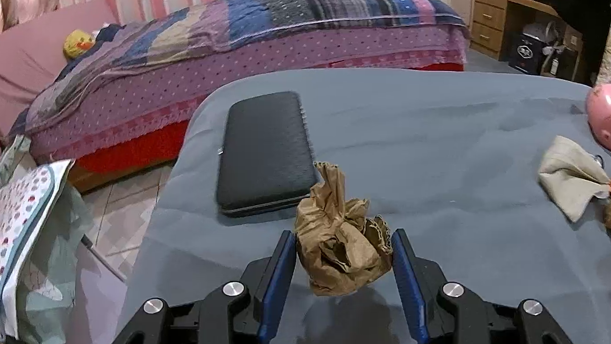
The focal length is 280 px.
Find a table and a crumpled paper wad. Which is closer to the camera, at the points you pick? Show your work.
Table: pixel (432, 136), depth ≈ 24.9 cm
Crumpled paper wad: pixel (342, 243), depth ≈ 10.2 cm
Comparison: 10.2 < 24.9
Closer to the camera: crumpled paper wad
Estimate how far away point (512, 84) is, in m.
0.33
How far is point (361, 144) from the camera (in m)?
0.25
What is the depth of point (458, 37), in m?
1.07
